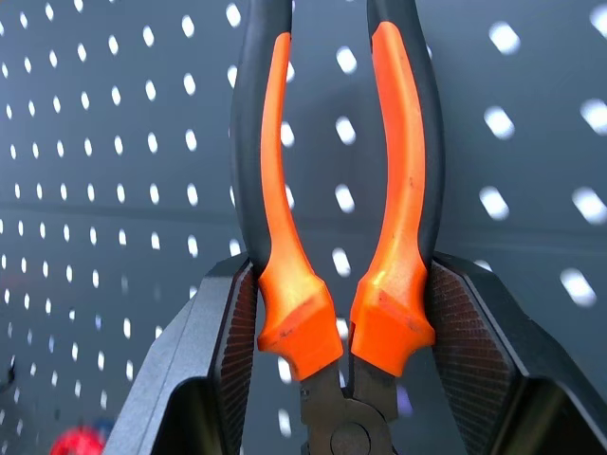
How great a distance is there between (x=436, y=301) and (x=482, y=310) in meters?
0.018

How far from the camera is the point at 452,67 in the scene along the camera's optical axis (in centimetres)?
12.0

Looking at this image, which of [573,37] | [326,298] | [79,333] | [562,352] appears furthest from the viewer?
[79,333]

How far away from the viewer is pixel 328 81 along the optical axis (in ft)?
0.448

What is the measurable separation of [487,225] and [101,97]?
18.0 cm

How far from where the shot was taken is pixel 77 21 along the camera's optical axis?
0.185 metres

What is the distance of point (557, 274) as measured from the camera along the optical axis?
0.112 m

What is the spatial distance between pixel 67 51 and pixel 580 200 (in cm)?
23.2

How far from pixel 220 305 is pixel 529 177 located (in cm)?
9.9

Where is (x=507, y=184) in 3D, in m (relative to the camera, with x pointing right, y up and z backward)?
(0.065, 0.013, -0.116)

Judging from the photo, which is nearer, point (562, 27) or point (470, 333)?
point (470, 333)

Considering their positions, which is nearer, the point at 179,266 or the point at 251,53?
the point at 251,53

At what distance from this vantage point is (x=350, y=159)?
136 mm

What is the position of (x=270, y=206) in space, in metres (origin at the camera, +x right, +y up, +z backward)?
(-0.006, 0.005, -0.083)

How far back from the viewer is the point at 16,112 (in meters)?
0.215

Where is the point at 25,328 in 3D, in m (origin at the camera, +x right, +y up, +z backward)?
(-0.171, -0.063, -0.232)

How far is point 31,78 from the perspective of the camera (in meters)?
0.205

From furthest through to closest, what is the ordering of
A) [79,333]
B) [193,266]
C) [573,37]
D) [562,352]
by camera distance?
1. [79,333]
2. [193,266]
3. [573,37]
4. [562,352]

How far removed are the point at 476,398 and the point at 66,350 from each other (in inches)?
8.80

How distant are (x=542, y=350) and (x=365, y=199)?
0.266 ft

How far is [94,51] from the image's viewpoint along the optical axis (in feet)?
0.596

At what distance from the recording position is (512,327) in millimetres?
64

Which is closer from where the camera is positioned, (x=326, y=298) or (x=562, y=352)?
(x=562, y=352)
